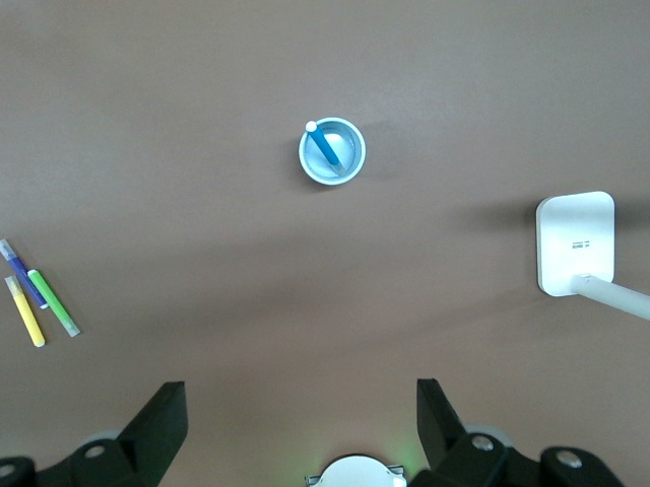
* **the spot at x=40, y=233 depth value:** 0.659 m.
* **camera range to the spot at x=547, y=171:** 0.625 m.
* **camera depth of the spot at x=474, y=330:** 0.678 m.
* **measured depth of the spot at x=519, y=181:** 0.629 m.
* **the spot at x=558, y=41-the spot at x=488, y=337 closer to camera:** The spot at x=558, y=41.
